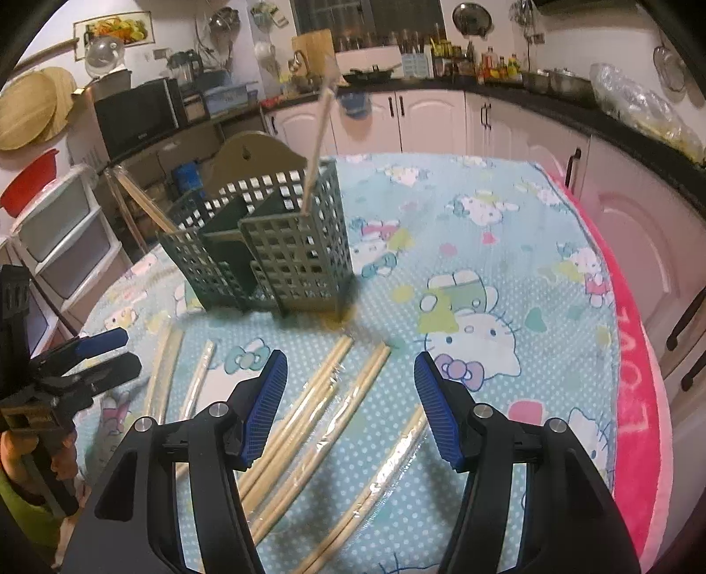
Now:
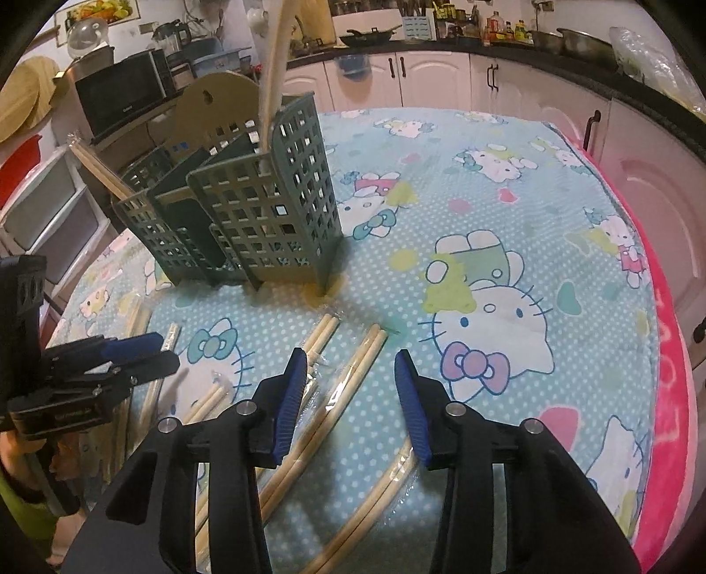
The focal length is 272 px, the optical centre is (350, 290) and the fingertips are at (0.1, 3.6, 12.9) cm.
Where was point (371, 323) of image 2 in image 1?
[378, 341]
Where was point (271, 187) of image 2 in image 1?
[307, 237]
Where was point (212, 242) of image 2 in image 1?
[250, 275]
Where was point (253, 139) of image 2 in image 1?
[284, 192]
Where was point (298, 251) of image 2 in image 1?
[323, 286]
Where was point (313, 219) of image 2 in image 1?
[334, 262]
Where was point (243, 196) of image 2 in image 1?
[283, 242]
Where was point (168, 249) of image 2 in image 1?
[206, 278]
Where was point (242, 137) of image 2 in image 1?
[275, 190]
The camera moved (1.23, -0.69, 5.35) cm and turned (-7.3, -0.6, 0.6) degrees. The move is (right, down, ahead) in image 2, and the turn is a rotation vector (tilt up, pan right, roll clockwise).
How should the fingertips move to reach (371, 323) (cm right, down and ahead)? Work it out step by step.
In image 1: (378, 341)
Lens distortion: small
With the camera's turn undone = (378, 341) rotated by (7.3, 0.6, -0.6) degrees = (381, 306)
Disparity in y = 306 − 323 = -17 px
Pixels from centre = 306 − 290 = 16 px
Depth = (focal length × move down − pixels from centre × move ahead) / disparity = (272 × (-0.69) − 16 × 5.35) / (-17) = (-187.68 − 85.6) / (-17) = -273.28 / (-17) = 16.1 cm
Right of the camera = (x − centre x) × depth / focal length = (371 − 350) × 16.1 / 272 = 1.2 cm
Down from the camera = (y − centre y) × depth / focal length = (323 − 290) × 16.1 / 272 = 2.0 cm
From the fingertips = (right, down, depth) − fingertips = (1.2, 2.0, 16.1) − (0.1, 3.6, 12.9) = (1.1, -1.6, 3.2) cm
If I closed now, would that point be between the fingertips? no
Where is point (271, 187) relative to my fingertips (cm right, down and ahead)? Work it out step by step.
In image 1: (307, 237)
Lens distortion: too large to triangulate
Estimated depth ≈ 12.9 cm
Right of the camera ≈ -4.1 cm
Down from the camera ≈ -5.3 cm
From the fingertips = (right, down, depth) − fingertips = (-4.1, -5.3, 12.9) − (0.1, 3.6, 12.9) = (-4.2, -8.9, 0.0) cm
If I closed now, would that point be between the fingertips? no
